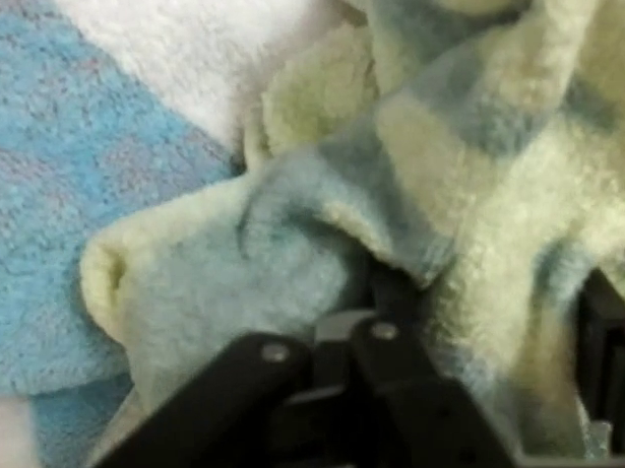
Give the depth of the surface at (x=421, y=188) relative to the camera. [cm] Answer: I'd say 14.1 centimetres.
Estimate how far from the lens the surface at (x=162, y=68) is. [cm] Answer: Approximately 19.8 centimetres.
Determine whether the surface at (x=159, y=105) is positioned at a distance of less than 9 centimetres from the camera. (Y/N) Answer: N
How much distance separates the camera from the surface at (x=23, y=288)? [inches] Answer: It's roughly 7.3 inches from the lens.
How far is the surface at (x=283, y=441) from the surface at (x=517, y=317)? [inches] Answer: Approximately 2.2 inches.
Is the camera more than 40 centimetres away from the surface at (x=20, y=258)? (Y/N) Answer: N
